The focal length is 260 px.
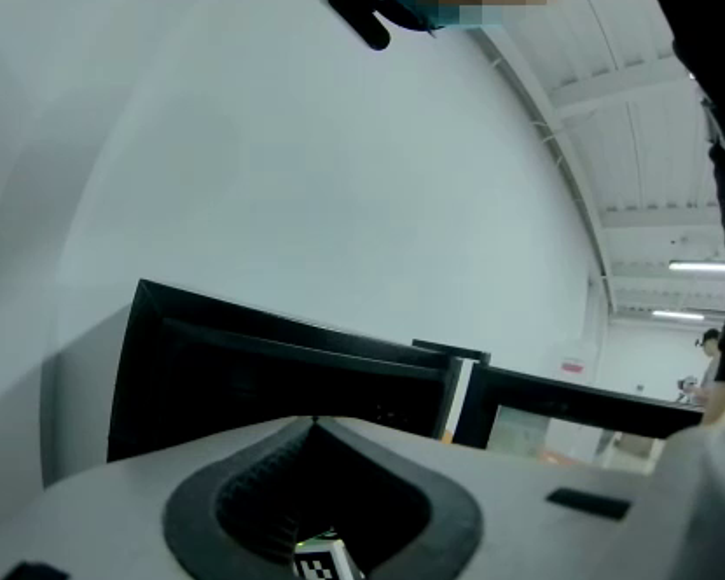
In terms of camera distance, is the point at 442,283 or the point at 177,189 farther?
the point at 442,283

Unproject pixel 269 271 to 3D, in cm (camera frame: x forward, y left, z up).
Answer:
(50.8, 18.6, 3.7)

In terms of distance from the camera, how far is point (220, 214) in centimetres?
42.9

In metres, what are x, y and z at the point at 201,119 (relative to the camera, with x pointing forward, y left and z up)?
(0.379, 0.288, 0.325)

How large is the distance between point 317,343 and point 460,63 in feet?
4.604

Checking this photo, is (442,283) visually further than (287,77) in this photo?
Yes

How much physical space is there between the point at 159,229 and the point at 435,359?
472 millimetres

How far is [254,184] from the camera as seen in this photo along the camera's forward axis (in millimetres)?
467

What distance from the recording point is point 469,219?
988 mm

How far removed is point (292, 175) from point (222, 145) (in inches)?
6.24

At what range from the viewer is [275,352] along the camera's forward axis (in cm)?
19.3

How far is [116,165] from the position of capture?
0.290 m

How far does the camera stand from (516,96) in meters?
1.415

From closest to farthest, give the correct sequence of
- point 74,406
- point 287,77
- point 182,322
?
point 182,322, point 74,406, point 287,77

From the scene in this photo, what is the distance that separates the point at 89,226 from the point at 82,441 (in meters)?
0.366

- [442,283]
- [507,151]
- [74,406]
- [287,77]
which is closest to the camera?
[74,406]

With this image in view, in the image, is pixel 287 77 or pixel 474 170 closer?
pixel 287 77

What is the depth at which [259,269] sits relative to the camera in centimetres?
49.2

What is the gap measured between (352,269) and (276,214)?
22.9 centimetres

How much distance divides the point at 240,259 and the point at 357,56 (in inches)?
26.32

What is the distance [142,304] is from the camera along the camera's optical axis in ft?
0.425

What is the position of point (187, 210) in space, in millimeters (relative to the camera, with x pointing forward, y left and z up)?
(386, 303, 142)

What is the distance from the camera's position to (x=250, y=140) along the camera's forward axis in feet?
1.479
